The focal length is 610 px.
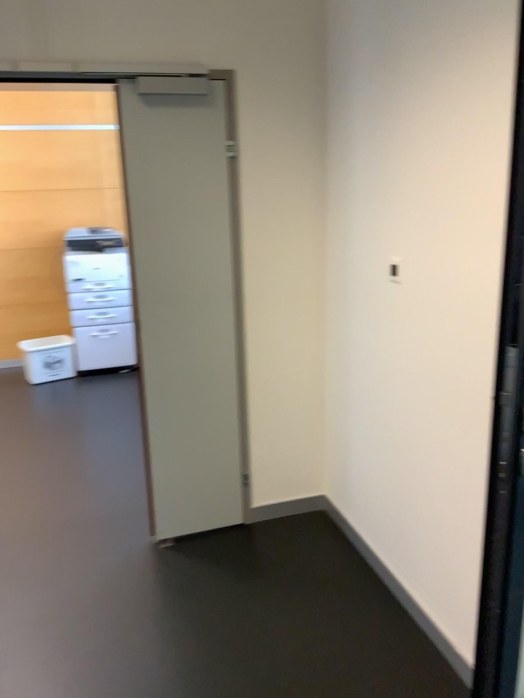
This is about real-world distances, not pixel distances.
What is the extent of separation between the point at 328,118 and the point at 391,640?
204cm

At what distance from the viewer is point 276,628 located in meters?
2.27

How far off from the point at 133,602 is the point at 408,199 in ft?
6.07

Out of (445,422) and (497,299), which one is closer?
(497,299)

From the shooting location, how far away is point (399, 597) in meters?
2.38

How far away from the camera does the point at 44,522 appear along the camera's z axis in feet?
9.94

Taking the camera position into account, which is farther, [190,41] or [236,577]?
[236,577]

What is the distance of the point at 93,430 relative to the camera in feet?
13.6

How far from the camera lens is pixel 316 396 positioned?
2.94 metres

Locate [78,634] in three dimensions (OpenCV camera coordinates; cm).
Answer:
(-68, 105, 228)

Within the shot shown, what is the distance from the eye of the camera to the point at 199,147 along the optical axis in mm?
2485

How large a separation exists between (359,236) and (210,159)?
70 centimetres

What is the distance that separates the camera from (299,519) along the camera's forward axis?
298 centimetres

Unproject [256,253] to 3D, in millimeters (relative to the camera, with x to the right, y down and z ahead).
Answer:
(-24, -422, 2694)

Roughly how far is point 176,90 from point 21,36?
0.58 metres

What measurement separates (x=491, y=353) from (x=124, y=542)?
195 centimetres

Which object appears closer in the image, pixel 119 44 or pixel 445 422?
pixel 445 422

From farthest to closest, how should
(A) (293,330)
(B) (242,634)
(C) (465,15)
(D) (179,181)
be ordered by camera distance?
(A) (293,330), (D) (179,181), (B) (242,634), (C) (465,15)

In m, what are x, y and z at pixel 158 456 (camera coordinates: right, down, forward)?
(-0.46, 0.48, 2.76)

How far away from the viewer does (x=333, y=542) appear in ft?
9.19

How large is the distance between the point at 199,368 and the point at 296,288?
57 cm

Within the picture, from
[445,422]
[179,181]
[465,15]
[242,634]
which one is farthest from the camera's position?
[179,181]

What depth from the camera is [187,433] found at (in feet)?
9.15
